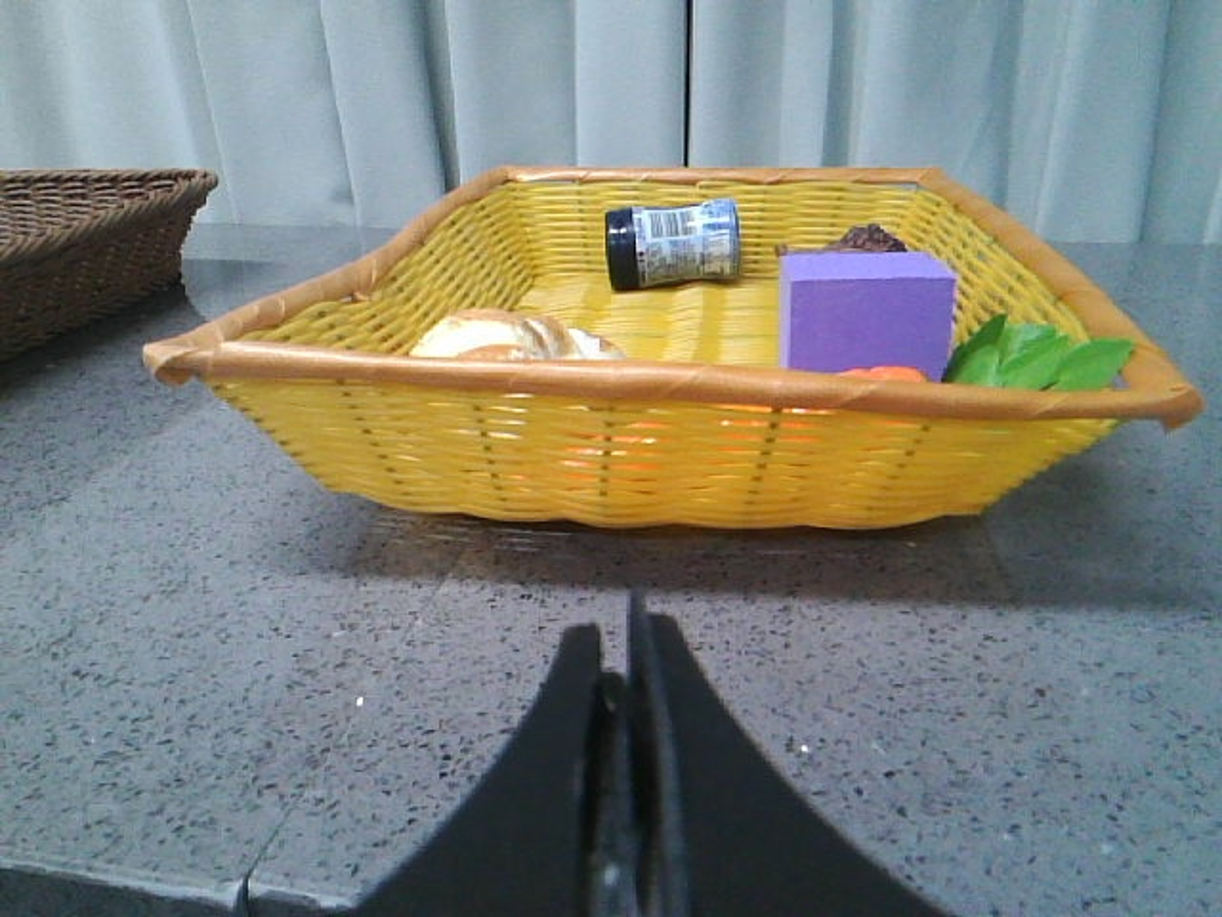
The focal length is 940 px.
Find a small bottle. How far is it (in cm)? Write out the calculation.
Location: (659, 247)
Edge pixels: (605, 250), (740, 238)
Size in the image = √((740 - 605)² + (250 - 238)²) = 136 px
Physical size ≈ 8.0 cm
Depth = focal length · physical size / size in the image = 940 · 8.0 / 136 = 55.3 cm
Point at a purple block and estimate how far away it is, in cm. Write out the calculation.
Location: (854, 306)
Edge pixels: (782, 307), (952, 317)
Size in the image = √((952 - 782)² + (317 - 307)²) = 170 px
Physical size ≈ 6.2 cm
Depth = focal length · physical size / size in the image = 940 · 6.2 / 170 = 34.3 cm
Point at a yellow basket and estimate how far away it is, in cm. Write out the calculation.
Location: (694, 434)
Edge pixels: (146, 347), (1158, 347)
Size in the image = 1158 - 146 = 1012 px
Physical size ≈ 29.1 cm
Depth = focal length · physical size / size in the image = 940 · 29.1 / 1012 = 27.0 cm
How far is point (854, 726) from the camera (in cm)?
23.7
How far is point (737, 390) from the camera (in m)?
0.250
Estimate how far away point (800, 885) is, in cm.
6.3
